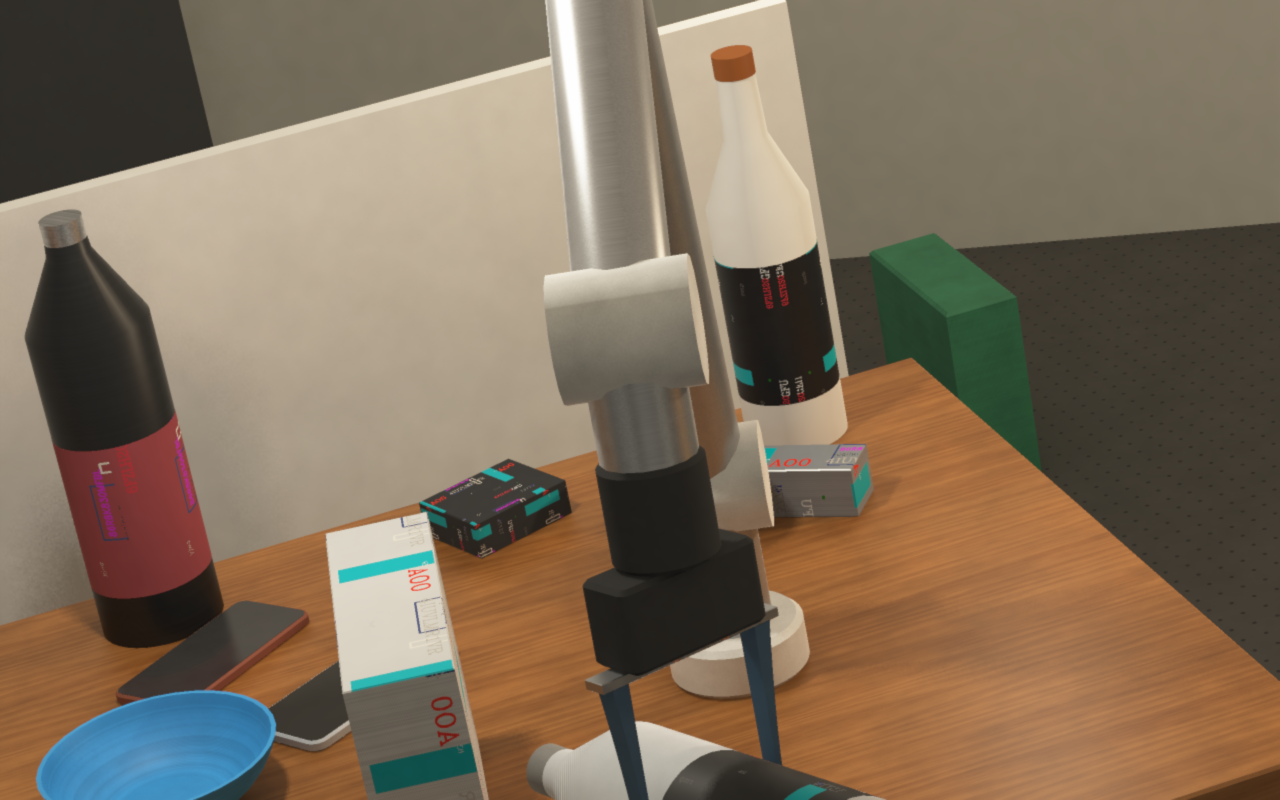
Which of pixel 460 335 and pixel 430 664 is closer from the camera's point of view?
pixel 430 664

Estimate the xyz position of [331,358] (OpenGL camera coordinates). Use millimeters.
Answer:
(-245, 33, -2778)

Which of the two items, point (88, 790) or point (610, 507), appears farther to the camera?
point (88, 790)

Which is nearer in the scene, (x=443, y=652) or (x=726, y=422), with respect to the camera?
(x=443, y=652)

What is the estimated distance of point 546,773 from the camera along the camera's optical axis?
2.009m

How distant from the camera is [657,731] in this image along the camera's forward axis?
1.946 metres

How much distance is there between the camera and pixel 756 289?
8.276ft

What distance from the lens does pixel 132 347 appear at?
239.2cm

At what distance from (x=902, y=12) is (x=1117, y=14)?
285 millimetres

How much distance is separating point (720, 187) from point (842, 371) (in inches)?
17.35

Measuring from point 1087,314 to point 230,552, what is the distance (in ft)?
6.345

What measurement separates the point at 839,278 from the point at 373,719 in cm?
281.7

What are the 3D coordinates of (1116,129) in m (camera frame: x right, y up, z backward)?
(0.635, 0.360, -4.661)

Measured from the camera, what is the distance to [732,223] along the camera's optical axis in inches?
98.67

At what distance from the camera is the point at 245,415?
9.094 ft

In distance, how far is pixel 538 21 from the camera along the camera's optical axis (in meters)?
4.771

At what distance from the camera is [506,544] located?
8.252ft
